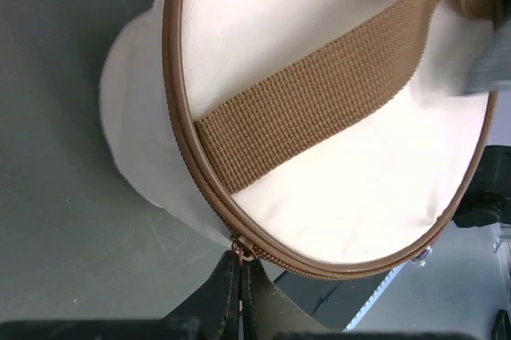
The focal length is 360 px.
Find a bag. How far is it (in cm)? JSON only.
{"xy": [330, 143], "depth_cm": 13.7}
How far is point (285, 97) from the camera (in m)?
0.119
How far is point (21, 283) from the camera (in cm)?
23.3
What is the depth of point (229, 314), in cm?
8.4
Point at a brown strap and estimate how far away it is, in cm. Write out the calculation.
Pixel: (332, 89)
Edges: (313, 53), (354, 123)
Apparent size = sqrt((354 - 313)^2 + (123 - 53)^2) = 81 px
Real size ≈ 2.8 cm
Distance = focal length * real size / apparent size = 360 * 2.8 / 81 = 12.4 cm
